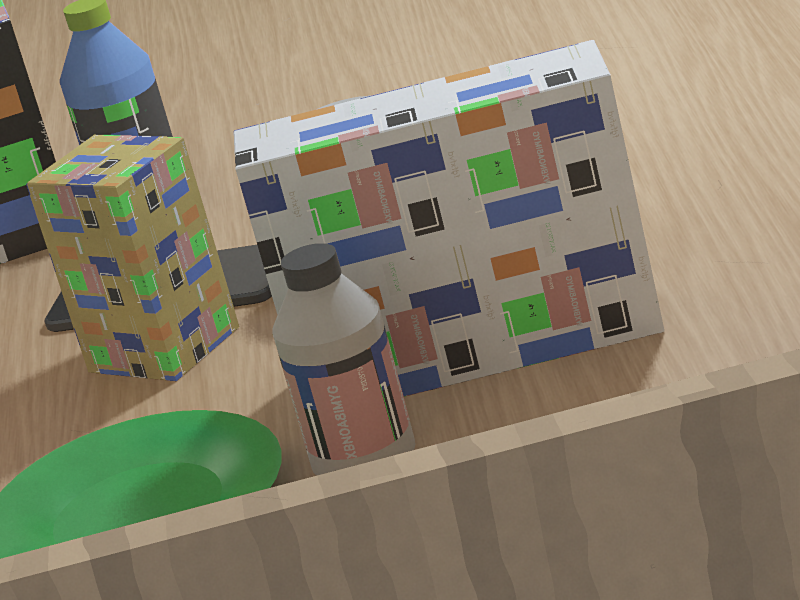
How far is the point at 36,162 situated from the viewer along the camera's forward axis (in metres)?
1.687

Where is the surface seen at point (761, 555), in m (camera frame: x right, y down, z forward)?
(0.152, 0.107, 1.026)

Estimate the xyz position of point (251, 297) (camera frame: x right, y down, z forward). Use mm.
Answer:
(-94, -2, 1548)

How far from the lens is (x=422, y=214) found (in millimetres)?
1345

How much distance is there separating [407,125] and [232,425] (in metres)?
0.201

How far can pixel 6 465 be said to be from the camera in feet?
4.700

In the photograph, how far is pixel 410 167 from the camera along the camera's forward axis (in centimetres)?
133.3

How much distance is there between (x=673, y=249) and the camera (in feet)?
4.857

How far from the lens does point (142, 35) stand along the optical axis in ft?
6.854

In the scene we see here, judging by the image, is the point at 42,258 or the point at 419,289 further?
the point at 42,258

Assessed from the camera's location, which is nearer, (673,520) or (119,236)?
(673,520)

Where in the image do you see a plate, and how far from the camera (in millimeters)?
(136, 476), 1374 millimeters

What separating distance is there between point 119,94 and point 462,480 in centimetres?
73.4

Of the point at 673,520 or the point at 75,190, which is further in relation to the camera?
the point at 75,190

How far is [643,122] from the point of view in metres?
1.665

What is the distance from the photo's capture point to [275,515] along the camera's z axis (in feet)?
3.258

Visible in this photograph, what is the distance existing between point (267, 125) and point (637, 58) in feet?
1.569

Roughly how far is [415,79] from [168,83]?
0.764 feet
